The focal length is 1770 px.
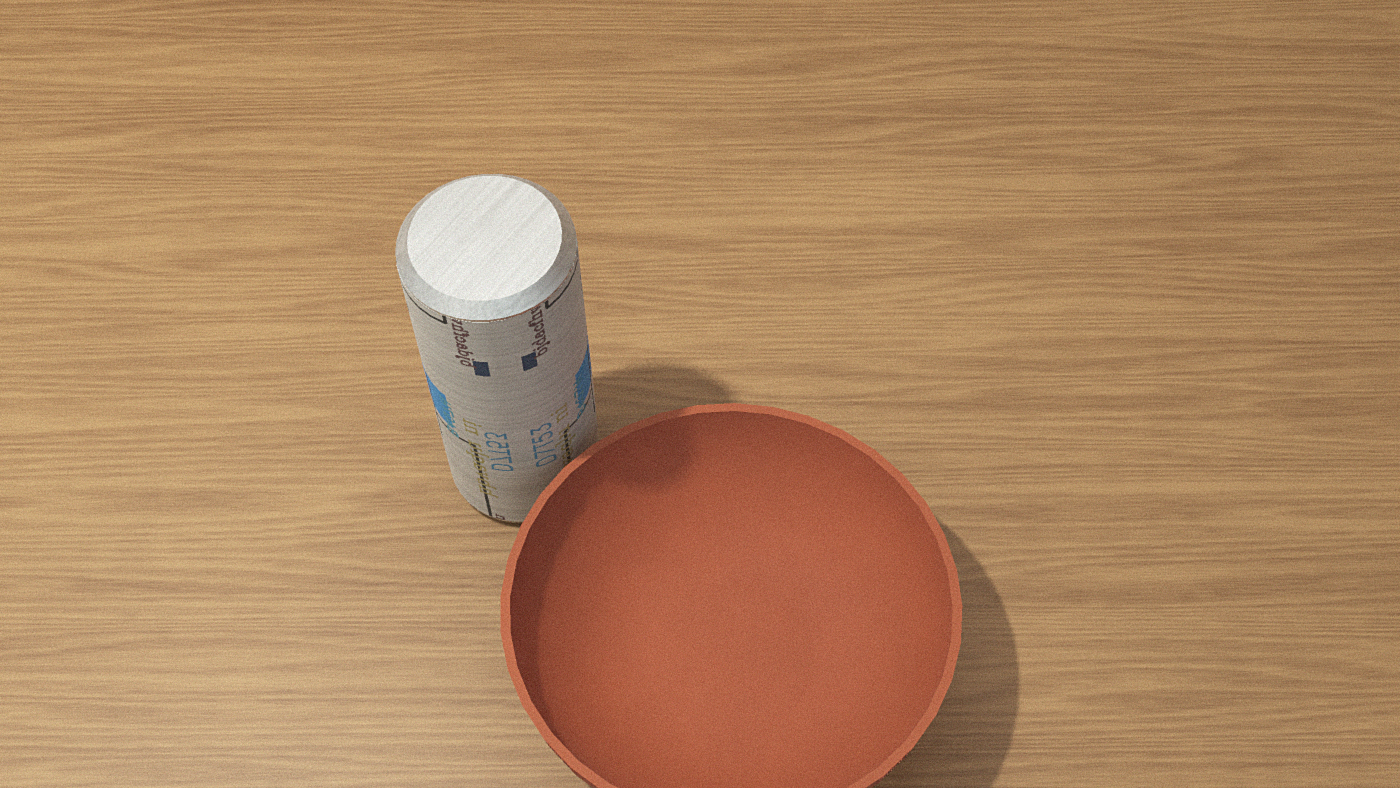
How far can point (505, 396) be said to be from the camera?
0.54 meters

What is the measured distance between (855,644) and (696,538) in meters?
0.07

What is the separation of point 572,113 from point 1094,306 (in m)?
0.22

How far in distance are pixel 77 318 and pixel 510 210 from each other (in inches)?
9.02

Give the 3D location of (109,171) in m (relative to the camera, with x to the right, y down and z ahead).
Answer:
(-0.233, -0.088, 0.697)

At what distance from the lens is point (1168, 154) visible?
0.70 metres

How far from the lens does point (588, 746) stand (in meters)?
0.55

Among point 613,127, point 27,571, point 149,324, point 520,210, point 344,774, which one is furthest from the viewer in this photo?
point 613,127

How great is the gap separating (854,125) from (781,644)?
0.23 m

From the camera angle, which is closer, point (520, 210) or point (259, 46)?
point (520, 210)

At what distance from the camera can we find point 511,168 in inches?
27.42

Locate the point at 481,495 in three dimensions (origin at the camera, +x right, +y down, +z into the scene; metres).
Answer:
(-0.074, 0.034, 0.600)

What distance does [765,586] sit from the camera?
597 millimetres

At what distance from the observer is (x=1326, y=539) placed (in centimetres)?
60.9

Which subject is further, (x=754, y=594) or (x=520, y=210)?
(x=754, y=594)

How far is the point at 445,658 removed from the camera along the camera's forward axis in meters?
0.59

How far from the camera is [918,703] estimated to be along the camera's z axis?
548 mm

